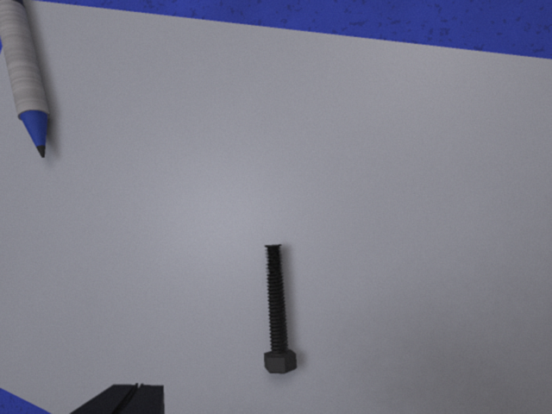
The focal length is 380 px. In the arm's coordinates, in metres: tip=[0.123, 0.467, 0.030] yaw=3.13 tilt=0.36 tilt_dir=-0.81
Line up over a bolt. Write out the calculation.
Bolt: pixel (278, 318)
Going straight down, the gripper lands at: (272, 309)
Gap right in the image ~ 0.007 m
Gap up in the image ~ -0.002 m
Image right, in the arm's axes = (cos(yaw), sin(yaw)) = (cos(3.13), sin(3.13)) = (-1.000, 0.012)
Image up, in the arm's axes = (-sin(yaw), cos(yaw)) = (-0.012, -1.000)
Move = gap right * image right + gap up * image up = 0.007 * (-1.000, 0.012) + (-0.002) * (-0.012, -1.000) = (-0.007, 0.002) m
Target = tip + move = (0.123, 0.467) + (-0.007, 0.002) = (0.116, 0.469) m
Length of the move = sqrt((-0.007)**2 + 0.002**2) = 0.007 m
Lined up to begin with (within 0.02 m)? 0.007 < 0.02, so yes
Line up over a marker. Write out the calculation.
Marker: pixel (24, 72)
Going straight down, the gripper lands at: (272, 309)
Gap right in the image ~ -0.172 m
Gap up in the image ~ 0.149 m
Image right, in the arm's axes = (cos(yaw), sin(yaw)) = (cos(3.13), sin(3.13)) = (-1.000, 0.012)
Image up, in the arm's axes = (-sin(yaw), cos(yaw)) = (-0.012, -1.000)
Move = gap right * image right + gap up * image up = -0.172 * (-1.000, 0.012) + 0.149 * (-0.012, -1.000) = (0.170, -0.151) m
Target = tip + move = (0.123, 0.467) + (0.170, -0.151) = (0.293, 0.316) m
Length of the move = sqrt(0.170**2 + (-0.151)**2) = 0.227 m
Lined up to begin with (within 0.02 m)? 0.227 >= 0.02, so no
